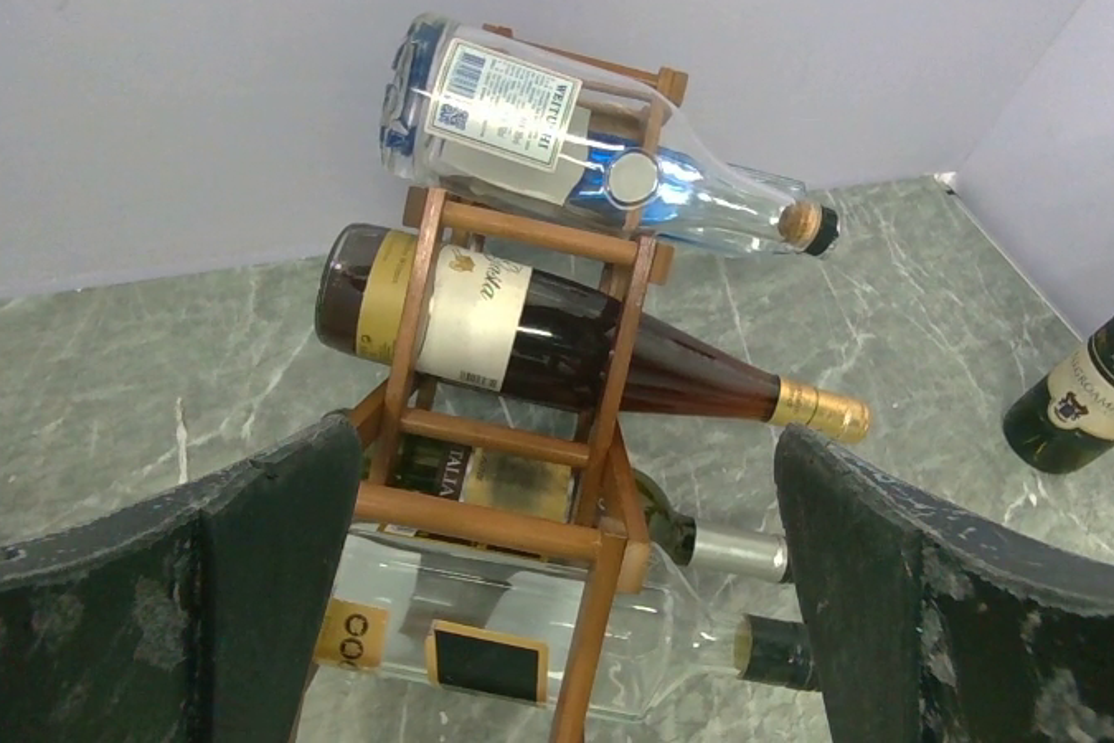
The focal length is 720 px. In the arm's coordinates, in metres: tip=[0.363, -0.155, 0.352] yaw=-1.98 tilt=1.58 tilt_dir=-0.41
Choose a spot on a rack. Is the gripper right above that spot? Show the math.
Rack: at (603, 540)
Spot straight below the gripper: (492, 676)
Offset right in the picture ≈ 0.030 m
Offset up in the picture ≈ 0.026 m
Picture right, in the arm's axes = (cos(yaw), sin(yaw)) = (cos(-1.98), sin(-1.98)) = (-0.398, -0.917)
Picture up, in the arm's axes = (-sin(yaw), cos(yaw)) = (0.917, -0.398)
Move = offset right × picture right + offset up × picture up = 0.030 × (-0.398, -0.917) + 0.026 × (0.917, -0.398) = (0.012, -0.038) m
Target = tip + move = (0.363, -0.155) + (0.012, -0.038) = (0.375, -0.193) m
Length of the move = √(0.012² + (-0.038)²) = 0.040 m
Lined up (within 0.02 m)? 0.040 ≥ 0.02, so no
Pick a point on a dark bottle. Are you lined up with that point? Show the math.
Dark bottle: at (520, 326)
Spot straight below the gripper: (492, 676)
Offset right in the picture ≈ -0.003 m
Offset up in the picture ≈ 0.166 m
Picture right, in the arm's axes = (cos(yaw), sin(yaw)) = (cos(-1.98), sin(-1.98)) = (-0.398, -0.917)
Picture up, in the arm's axes = (-sin(yaw), cos(yaw)) = (0.917, -0.398)
Move = offset right × picture right + offset up × picture up = -0.003 × (-0.398, -0.917) + 0.166 × (0.917, -0.398) = (0.153, -0.063) m
Target = tip + move = (0.363, -0.155) + (0.153, -0.063) = (0.516, -0.218) m
Length of the move = √(0.153² + (-0.063)²) = 0.165 m
Lined up (within 0.02 m)? 0.165 ≥ 0.02, so no
